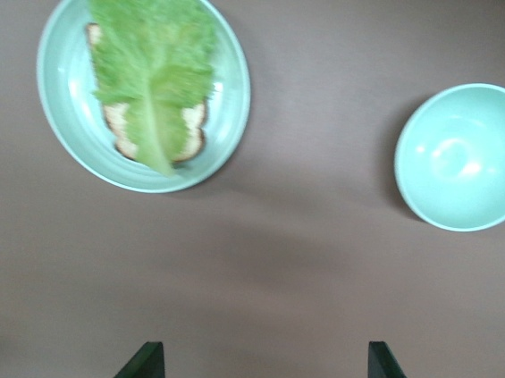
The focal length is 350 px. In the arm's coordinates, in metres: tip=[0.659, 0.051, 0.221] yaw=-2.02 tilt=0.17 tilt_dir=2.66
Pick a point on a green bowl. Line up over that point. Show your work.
Green bowl: pixel (471, 151)
Spot straight below the gripper: (280, 221)
Offset right in the image ≈ 0.198 m
Offset up in the image ≈ 0.073 m
Image right, in the arm's axes = (cos(yaw), sin(yaw)) = (cos(-2.02), sin(-2.02)) = (-0.434, -0.901)
Image up, in the arm's axes = (-sin(yaw), cos(yaw)) = (0.901, -0.434)
Move = offset right × image right + offset up × image up = 0.198 × (-0.434, -0.901) + 0.073 × (0.901, -0.434) = (-0.020, -0.210) m
Target = tip + move = (0.659, 0.051) + (-0.020, -0.210) = (0.639, -0.159) m
Length of the move = √((-0.020)² + (-0.210)²) = 0.211 m
Lined up before the move (within 0.02 m)? 0.211 ≥ 0.02, so no
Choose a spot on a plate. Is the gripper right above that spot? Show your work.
Plate: pixel (66, 79)
Spot straight below the gripper: (280, 221)
Offset right in the image ≈ -0.206 m
Offset up in the image ≈ 0.151 m
Image right, in the arm's axes = (cos(yaw), sin(yaw)) = (cos(-2.02), sin(-2.02)) = (-0.434, -0.901)
Image up, in the arm's axes = (-sin(yaw), cos(yaw)) = (0.901, -0.434)
Move = offset right × image right + offset up × image up = -0.206 × (-0.434, -0.901) + 0.151 × (0.901, -0.434) = (0.225, 0.120) m
Target = tip + move = (0.659, 0.051) + (0.225, 0.120) = (0.884, 0.171) m
Length of the move = √(0.225² + 0.120²) = 0.255 m
Lined up (within 0.02 m)? 0.255 ≥ 0.02, so no
